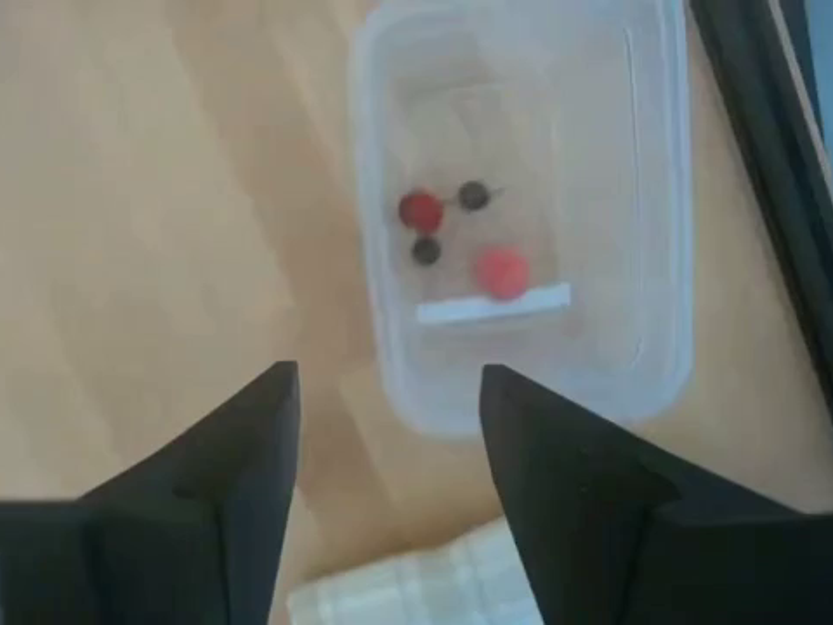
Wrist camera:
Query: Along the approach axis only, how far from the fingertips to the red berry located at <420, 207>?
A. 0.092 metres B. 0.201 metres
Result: B
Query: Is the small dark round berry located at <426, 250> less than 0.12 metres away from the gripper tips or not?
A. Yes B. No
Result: B
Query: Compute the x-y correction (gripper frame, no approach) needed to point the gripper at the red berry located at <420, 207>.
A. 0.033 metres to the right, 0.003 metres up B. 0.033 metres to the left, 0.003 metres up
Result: A
